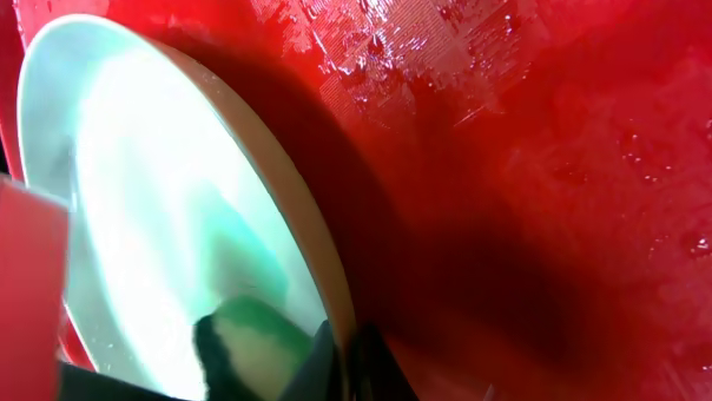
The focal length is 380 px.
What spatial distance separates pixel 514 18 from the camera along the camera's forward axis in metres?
0.064

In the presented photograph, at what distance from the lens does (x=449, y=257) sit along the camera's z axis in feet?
0.271

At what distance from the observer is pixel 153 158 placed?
13.9cm

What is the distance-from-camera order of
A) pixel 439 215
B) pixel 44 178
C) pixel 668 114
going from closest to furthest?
pixel 668 114 → pixel 439 215 → pixel 44 178

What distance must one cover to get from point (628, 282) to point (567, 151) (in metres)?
0.024

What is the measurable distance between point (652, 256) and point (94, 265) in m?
0.208

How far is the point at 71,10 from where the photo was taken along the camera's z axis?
14.9 centimetres

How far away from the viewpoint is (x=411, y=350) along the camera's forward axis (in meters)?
0.095

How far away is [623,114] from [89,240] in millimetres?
209

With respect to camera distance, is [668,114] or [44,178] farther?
[44,178]

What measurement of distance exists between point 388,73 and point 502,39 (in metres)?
0.023

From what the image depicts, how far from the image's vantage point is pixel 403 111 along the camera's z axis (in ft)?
0.261

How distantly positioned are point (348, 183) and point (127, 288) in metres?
0.137

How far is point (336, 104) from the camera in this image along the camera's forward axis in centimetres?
8.9

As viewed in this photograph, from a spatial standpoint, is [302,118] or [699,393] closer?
[699,393]

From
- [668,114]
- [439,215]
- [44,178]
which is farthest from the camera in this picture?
[44,178]

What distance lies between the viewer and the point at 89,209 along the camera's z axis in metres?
0.176

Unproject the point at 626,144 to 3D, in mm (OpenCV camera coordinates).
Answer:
(42, -9, 60)

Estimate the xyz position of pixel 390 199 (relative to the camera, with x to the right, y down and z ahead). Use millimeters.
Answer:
(8, 0, 87)

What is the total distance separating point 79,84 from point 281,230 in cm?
10.2

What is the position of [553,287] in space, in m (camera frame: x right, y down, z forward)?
(0.037, 0.016, 0.072)

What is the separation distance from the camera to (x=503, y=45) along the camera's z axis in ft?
0.215

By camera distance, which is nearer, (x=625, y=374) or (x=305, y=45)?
(x=625, y=374)
